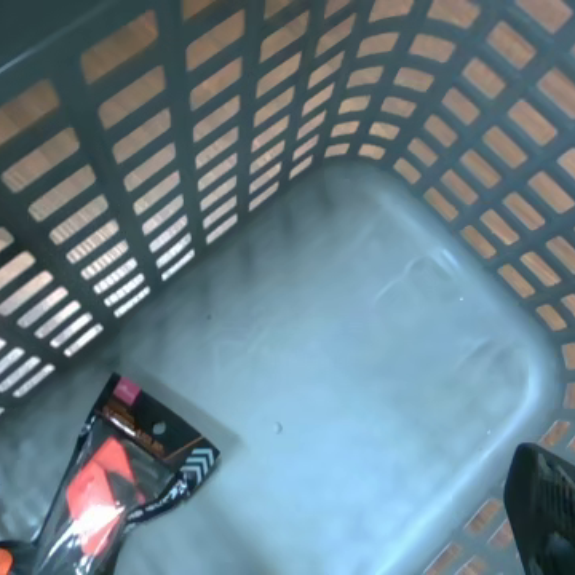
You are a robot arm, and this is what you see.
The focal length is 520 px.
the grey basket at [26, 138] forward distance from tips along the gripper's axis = 8 cm.
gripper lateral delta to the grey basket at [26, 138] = Left: 6 cm.
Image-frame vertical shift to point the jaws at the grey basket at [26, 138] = Up.
